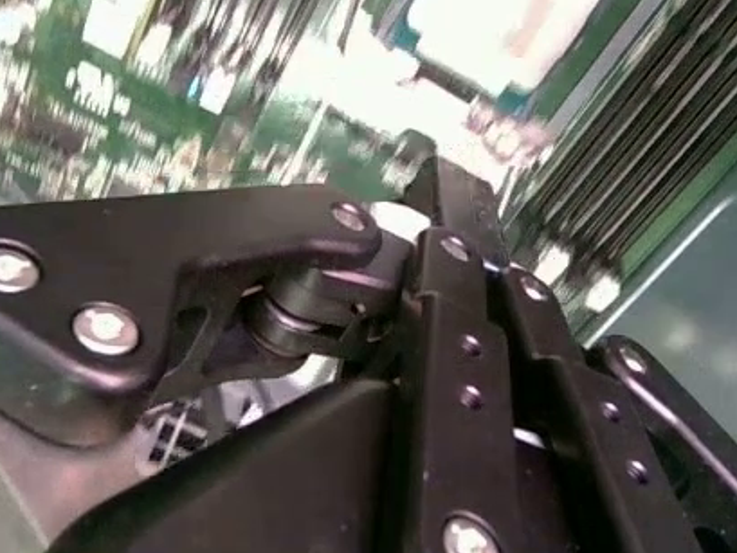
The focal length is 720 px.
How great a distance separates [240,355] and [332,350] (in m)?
0.015

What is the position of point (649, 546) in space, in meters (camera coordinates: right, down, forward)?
(0.030, 0.029, 0.075)

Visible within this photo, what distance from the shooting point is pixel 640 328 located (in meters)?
0.230

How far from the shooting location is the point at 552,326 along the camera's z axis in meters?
0.121

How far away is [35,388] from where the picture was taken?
69mm

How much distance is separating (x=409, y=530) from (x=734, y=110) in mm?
190

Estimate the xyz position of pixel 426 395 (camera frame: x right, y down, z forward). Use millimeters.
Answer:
(7, 14, 82)

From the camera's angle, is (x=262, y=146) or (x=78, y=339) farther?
(x=262, y=146)

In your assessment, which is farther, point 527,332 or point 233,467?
point 527,332

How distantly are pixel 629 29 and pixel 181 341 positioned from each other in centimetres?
16.0

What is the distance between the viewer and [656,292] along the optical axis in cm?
23.0

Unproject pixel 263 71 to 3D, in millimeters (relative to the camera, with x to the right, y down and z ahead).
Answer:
(-31, -61, 211)

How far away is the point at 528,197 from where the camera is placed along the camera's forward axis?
0.230 m

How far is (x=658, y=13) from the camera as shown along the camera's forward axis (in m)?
0.194

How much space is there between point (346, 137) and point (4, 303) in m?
0.164

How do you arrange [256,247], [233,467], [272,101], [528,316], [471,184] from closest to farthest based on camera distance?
1. [233,467]
2. [256,247]
3. [528,316]
4. [471,184]
5. [272,101]

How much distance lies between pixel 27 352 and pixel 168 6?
14.5 cm

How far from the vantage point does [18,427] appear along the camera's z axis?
0.072 metres

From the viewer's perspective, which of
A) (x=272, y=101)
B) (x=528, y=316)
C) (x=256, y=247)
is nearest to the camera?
(x=256, y=247)

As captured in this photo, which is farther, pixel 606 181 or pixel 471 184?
pixel 606 181

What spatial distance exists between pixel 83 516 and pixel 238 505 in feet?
0.044

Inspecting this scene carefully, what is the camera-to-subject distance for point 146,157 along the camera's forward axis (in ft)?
0.772

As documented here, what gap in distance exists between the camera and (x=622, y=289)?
245 millimetres
